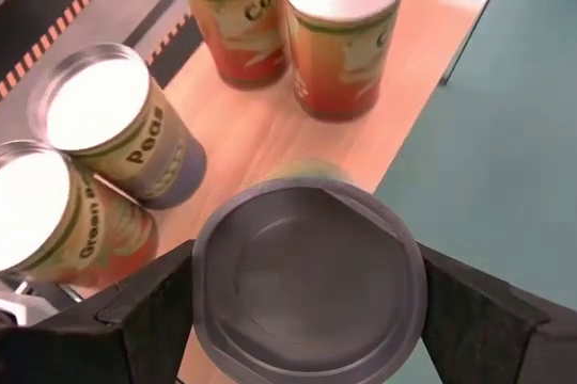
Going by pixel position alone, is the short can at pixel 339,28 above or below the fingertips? above
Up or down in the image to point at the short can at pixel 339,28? up
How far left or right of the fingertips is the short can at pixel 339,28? 0.025 metres to the right
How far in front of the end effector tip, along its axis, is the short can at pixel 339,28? approx. 0.102 metres
